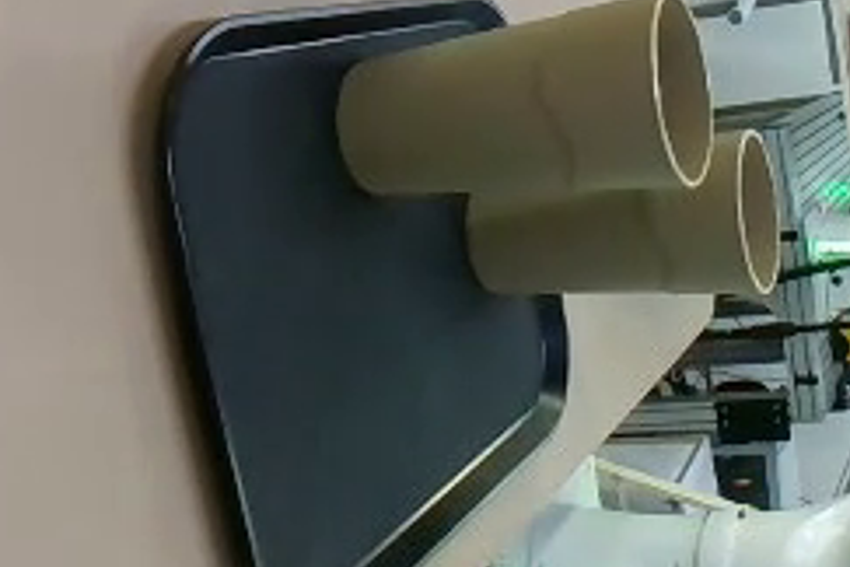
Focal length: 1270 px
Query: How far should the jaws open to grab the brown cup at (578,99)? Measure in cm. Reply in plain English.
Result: Just about 7.3 centimetres.
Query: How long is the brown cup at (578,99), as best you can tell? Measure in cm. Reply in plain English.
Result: It's 17.0 centimetres long.
